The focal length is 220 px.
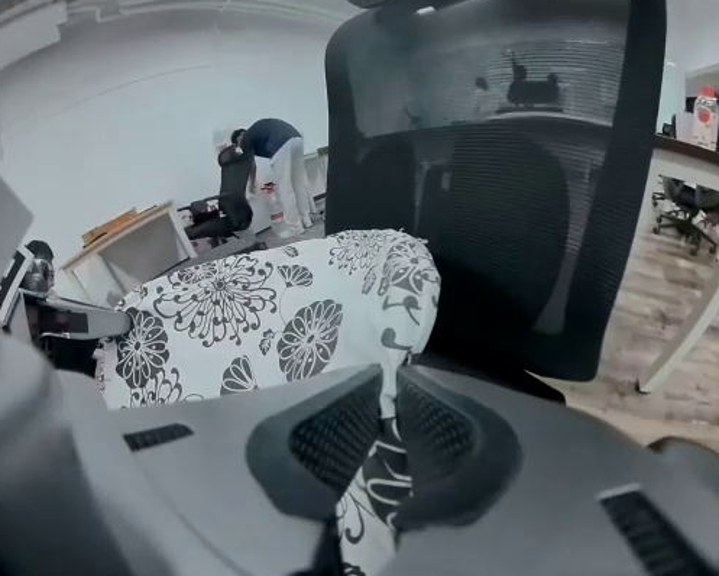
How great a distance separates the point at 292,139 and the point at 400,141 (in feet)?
5.93

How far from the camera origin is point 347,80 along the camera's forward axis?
0.27 m

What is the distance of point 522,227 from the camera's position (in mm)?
177

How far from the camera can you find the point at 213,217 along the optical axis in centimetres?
160.2

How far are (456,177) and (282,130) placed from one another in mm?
1957

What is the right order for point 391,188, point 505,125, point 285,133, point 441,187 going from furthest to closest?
point 285,133
point 391,188
point 441,187
point 505,125

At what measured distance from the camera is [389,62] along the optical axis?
21.4 centimetres

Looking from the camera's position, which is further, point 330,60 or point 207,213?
point 207,213

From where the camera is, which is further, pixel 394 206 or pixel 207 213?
pixel 207 213

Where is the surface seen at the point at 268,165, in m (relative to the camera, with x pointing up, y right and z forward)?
(1.425, -1.134, 2.318)

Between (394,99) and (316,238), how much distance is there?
5.824 ft

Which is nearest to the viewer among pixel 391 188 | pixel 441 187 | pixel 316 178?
pixel 441 187

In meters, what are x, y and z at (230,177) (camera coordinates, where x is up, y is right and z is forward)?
(0.962, -1.202, 1.723)

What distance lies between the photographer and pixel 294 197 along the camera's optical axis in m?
1.92

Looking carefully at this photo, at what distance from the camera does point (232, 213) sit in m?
1.57

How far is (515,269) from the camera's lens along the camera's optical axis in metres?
0.20

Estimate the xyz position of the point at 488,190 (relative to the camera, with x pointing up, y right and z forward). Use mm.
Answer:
(101, 135, 191)

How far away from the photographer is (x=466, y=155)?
194mm

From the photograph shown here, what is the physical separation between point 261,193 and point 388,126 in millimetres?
2182

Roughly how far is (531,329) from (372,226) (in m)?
0.26

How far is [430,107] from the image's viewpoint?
0.20 meters

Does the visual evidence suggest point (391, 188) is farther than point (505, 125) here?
Yes

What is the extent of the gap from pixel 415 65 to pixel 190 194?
2.62 metres
